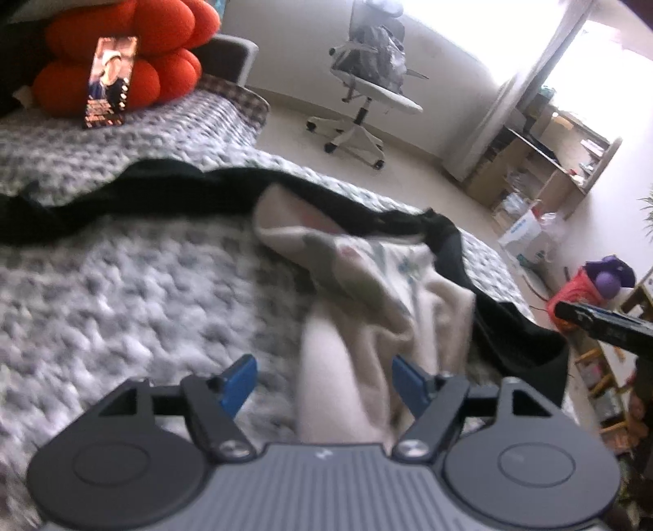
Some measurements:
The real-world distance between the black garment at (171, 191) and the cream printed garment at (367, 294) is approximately 18.9cm.
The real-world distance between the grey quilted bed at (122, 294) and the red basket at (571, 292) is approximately 195.6cm.
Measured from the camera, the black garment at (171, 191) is 23.6cm away.
